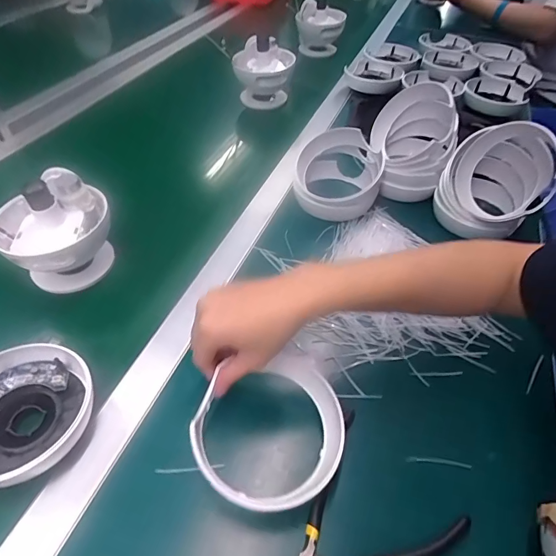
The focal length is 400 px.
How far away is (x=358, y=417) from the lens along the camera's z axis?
0.366m

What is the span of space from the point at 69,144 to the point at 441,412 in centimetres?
75.0

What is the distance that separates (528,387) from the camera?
1.274 feet

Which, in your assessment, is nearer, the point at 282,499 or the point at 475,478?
the point at 282,499

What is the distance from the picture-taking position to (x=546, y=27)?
1.006 meters

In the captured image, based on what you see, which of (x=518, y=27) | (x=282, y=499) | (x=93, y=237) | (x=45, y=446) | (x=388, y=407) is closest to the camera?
(x=282, y=499)

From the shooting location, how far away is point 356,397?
1.239 ft

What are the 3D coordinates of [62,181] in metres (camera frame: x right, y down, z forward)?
(-0.234, -0.105, 0.435)

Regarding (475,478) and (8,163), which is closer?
(475,478)

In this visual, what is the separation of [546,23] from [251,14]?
75.9 centimetres

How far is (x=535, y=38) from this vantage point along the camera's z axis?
3.386ft

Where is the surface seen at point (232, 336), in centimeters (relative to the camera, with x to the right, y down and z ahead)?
(-3.4, 4.3, 29.9)

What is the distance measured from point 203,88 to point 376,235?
458 millimetres

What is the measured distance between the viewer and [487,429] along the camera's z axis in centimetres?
35.8

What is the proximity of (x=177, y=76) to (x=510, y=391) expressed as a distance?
70.5 centimetres

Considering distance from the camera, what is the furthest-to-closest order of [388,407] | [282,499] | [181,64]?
1. [181,64]
2. [388,407]
3. [282,499]

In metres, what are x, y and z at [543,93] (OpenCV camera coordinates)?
(0.775, -0.540, 1.172)

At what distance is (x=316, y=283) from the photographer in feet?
0.993

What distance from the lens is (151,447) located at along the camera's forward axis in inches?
13.71

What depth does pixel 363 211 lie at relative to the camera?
1.801 feet

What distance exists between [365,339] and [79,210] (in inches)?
13.46

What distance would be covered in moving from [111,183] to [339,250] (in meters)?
0.550

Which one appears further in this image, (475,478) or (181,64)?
(181,64)
